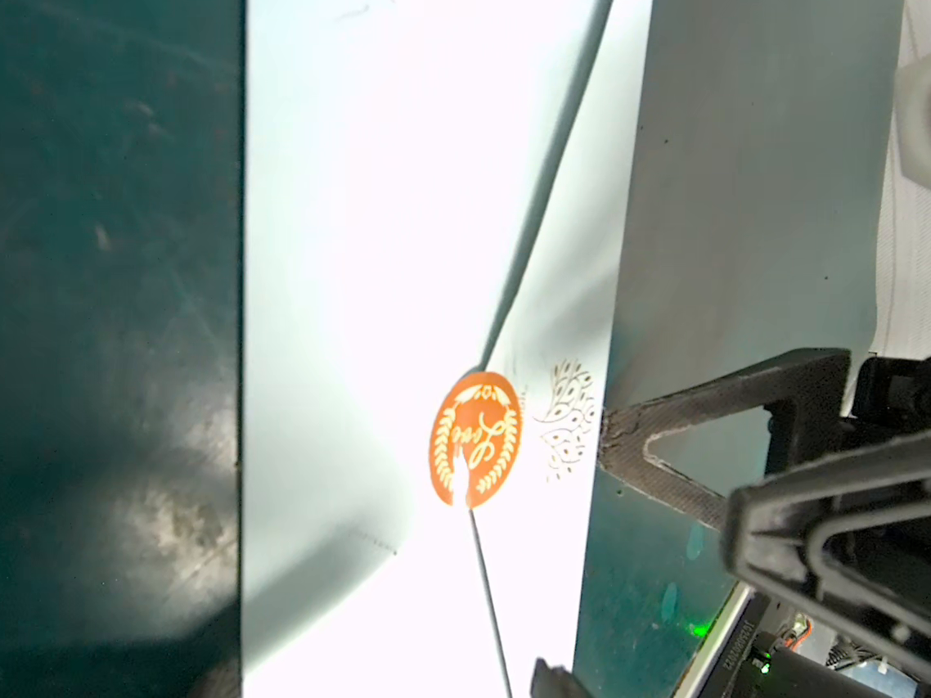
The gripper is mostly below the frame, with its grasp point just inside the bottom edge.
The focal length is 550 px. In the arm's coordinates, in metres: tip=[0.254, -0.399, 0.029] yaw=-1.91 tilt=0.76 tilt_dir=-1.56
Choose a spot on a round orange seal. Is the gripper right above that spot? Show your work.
Round orange seal: pixel (471, 435)
Spot straight below the gripper: (325, 639)
Gap right in the picture ≈ 0.042 m
Gap up in the picture ≈ 0.031 m
Picture right, in the arm's axes = (cos(yaw), sin(yaw)) = (cos(-1.91), sin(-1.91)) = (-0.333, -0.943)
Picture up, in the arm's axes = (-sin(yaw), cos(yaw)) = (0.943, -0.333)
Move = gap right × picture right + gap up × picture up = 0.042 × (-0.333, -0.943) + 0.031 × (0.943, -0.333) = (0.015, -0.050) m
New position = tip + move = (0.254, -0.399) + (0.015, -0.050) = (0.269, -0.449) m
Length of the move = √(0.015² + (-0.050)²) = 0.052 m
Lined up (within 0.02 m)? 0.052 ≥ 0.02, so no
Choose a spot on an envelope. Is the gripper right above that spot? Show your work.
Envelope: pixel (422, 29)
Spot straight below the gripper: (325, 639)
Gap right in the picture ≈ 0.024 m
Gap up in the picture ≈ 0.107 m
Picture right, in the arm's axes = (cos(yaw), sin(yaw)) = (cos(-1.91), sin(-1.91)) = (-0.333, -0.943)
Picture up, in the arm's axes = (-sin(yaw), cos(yaw)) = (0.943, -0.333)
Move = gap right × picture right + gap up × picture up = 0.024 × (-0.333, -0.943) + 0.107 × (0.943, -0.333) = (0.093, -0.058) m
New position = tip + move = (0.254, -0.399) + (0.093, -0.058) = (0.347, -0.457) m
Length of the move = √(0.093² + (-0.058)²) = 0.110 m
Lined up (within 0.02 m)? 0.110 ≥ 0.02, so no
